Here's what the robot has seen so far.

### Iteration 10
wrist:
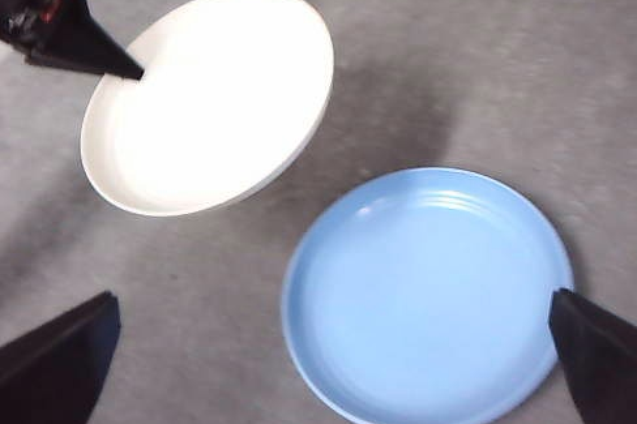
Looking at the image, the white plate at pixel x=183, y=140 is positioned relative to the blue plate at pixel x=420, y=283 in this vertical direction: up.
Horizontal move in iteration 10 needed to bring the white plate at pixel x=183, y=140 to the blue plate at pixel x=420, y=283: right.

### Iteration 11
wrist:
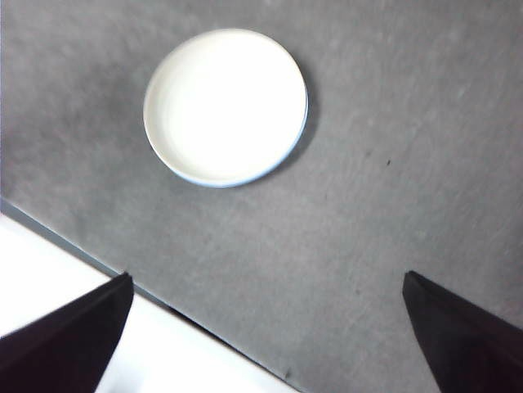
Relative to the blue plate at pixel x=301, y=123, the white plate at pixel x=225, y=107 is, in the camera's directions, 0.094 meters to the left, 0.029 meters up and 0.047 meters forward.
